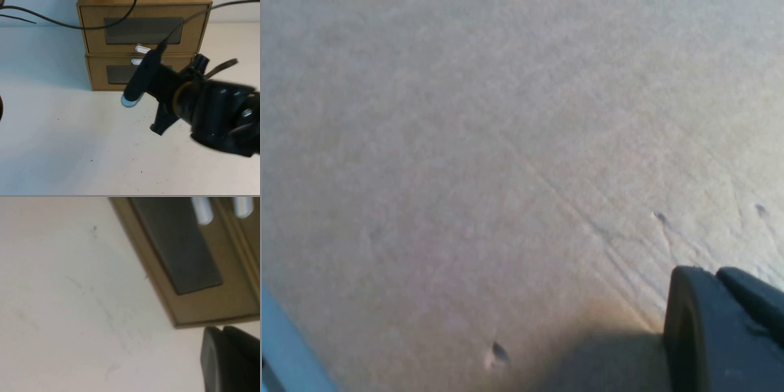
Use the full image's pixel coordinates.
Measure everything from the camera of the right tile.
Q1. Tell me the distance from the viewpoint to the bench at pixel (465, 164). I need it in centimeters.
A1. Maybe 10.7 cm.

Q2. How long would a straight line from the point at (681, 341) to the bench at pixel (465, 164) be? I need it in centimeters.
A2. 5.6 cm or so.

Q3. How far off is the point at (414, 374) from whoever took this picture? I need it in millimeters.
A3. Approximately 80 mm.

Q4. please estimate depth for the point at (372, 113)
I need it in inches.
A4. I'd say 4.3 in.

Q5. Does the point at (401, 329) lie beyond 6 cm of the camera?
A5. yes

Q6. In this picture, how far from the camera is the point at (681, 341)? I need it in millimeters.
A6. Somewhere near 96 mm.

